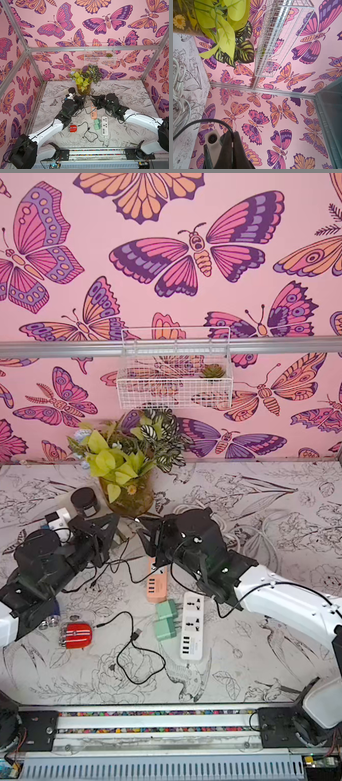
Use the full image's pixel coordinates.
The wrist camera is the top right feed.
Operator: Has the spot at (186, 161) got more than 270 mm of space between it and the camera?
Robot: yes
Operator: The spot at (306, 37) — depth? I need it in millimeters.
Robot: That's 531 mm.
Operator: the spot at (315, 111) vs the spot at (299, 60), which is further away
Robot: The spot at (315, 111) sits farther back.
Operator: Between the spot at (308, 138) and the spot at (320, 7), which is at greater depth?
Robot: The spot at (308, 138) is more distant.
